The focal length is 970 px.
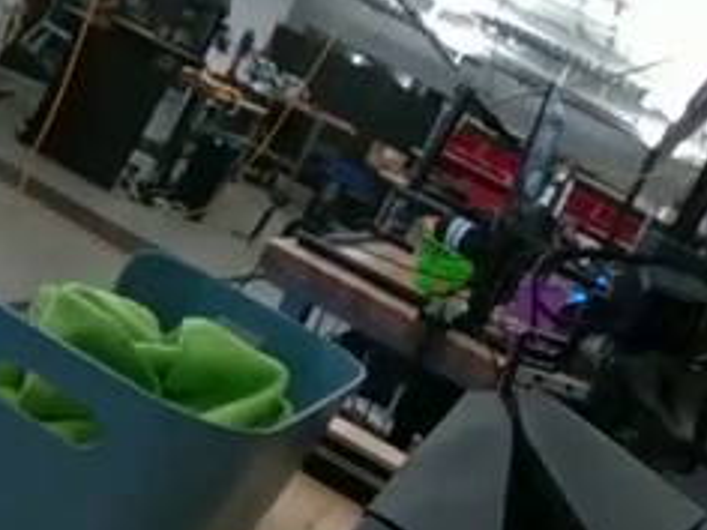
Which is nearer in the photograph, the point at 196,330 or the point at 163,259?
the point at 196,330

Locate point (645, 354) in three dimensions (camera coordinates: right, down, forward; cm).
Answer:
(18.7, 5.8, 60.8)

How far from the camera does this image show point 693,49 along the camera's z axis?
17.142 feet

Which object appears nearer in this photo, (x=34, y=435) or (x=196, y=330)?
(x=34, y=435)

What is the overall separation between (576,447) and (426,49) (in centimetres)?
580.3

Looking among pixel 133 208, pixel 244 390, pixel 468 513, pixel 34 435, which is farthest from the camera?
pixel 133 208

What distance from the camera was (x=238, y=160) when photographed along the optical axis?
5.883m

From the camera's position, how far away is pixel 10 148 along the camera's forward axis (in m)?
5.618

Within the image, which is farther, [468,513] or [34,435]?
[34,435]

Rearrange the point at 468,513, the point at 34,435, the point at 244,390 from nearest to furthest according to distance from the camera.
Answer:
the point at 468,513 → the point at 34,435 → the point at 244,390

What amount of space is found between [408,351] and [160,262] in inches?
46.24

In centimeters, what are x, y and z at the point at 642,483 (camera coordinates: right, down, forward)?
(2.4, 1.8, 8.0)

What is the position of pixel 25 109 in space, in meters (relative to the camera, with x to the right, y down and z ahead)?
(-1.918, -0.916, 5.881)

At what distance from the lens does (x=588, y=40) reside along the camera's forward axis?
5387 mm

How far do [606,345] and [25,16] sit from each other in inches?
227.00

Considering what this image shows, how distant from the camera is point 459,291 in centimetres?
201.8

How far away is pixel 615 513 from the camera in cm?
7.4

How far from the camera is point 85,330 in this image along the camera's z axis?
518mm

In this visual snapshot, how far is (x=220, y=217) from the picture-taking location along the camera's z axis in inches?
234.94

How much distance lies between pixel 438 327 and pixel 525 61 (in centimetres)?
402.3

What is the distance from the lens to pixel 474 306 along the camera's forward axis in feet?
6.437

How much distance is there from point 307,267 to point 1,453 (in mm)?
1417

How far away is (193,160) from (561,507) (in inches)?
233.06
